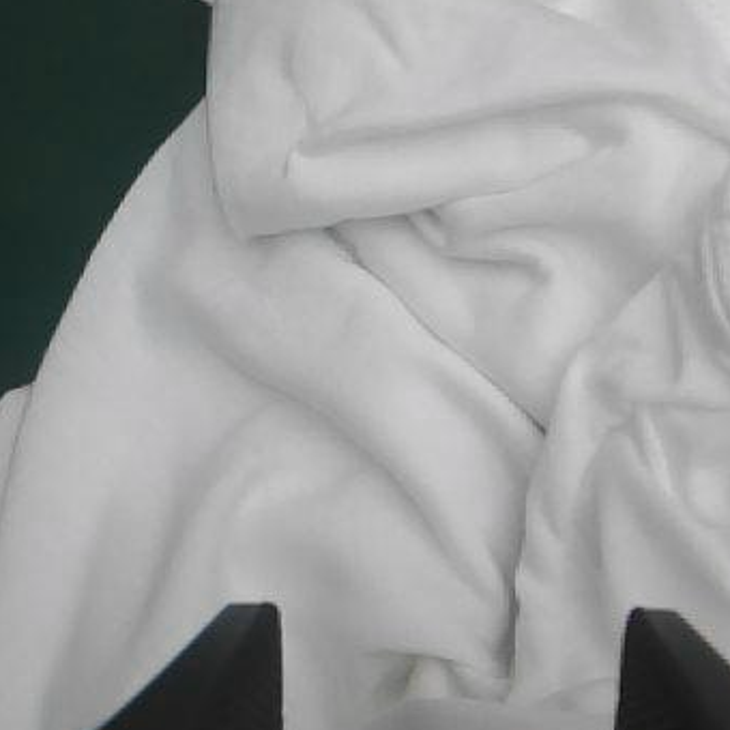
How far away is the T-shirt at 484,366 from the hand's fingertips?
around 0.101 m

